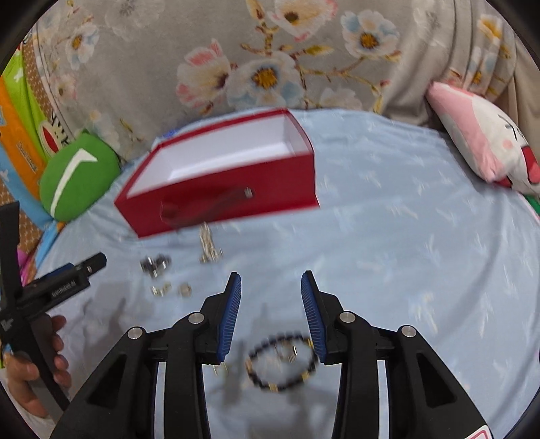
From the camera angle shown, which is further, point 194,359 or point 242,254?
point 242,254

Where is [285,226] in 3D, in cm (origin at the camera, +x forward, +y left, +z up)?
(29.0, -2.0, 0.1)

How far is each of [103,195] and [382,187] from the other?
2.635 ft

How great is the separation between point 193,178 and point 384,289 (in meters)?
0.270

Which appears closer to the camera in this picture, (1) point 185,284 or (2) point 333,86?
(1) point 185,284

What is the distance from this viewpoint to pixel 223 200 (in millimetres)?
275

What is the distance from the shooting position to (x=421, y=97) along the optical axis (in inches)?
15.57

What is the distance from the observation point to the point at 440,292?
0.171 m

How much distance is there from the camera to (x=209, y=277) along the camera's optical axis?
251mm

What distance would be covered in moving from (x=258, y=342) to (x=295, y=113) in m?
0.517

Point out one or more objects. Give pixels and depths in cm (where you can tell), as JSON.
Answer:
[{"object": "dark bead bracelet", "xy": [282, 365]}, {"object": "grey floral blanket", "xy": [270, 51], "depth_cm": 39.0}]

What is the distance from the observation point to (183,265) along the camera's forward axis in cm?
27.2

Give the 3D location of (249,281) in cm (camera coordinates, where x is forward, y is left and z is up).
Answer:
(23.7, 2.6, -6.3)

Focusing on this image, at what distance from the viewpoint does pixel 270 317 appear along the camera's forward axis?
201 millimetres

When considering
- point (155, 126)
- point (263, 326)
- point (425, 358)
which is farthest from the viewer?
point (155, 126)

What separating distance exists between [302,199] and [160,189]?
20.8cm

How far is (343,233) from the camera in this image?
0.865 feet

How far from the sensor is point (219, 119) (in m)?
0.533
